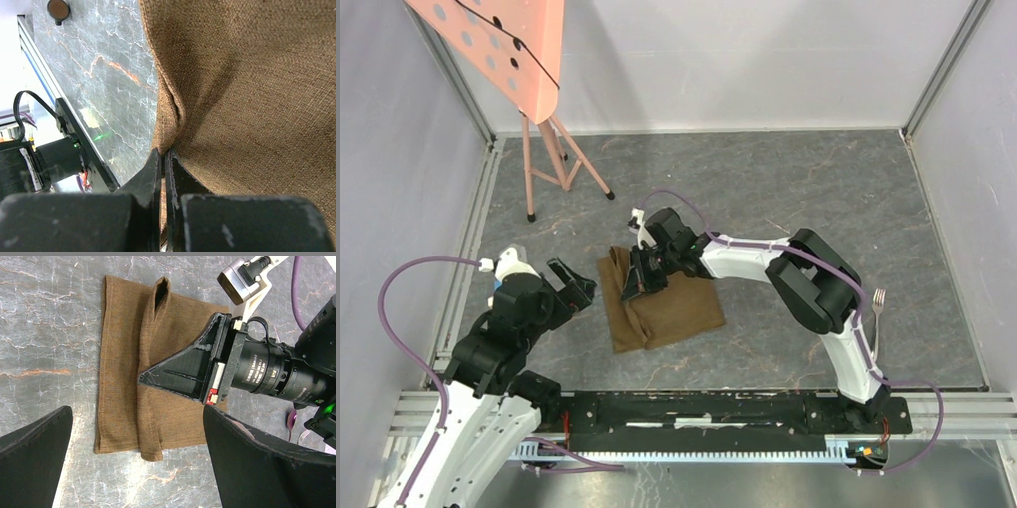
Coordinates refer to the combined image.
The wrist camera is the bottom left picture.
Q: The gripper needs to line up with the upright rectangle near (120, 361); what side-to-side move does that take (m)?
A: left: 0.023
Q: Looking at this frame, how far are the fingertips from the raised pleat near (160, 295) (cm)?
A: 23.3
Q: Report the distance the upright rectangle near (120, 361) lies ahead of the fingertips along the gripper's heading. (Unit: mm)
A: 142
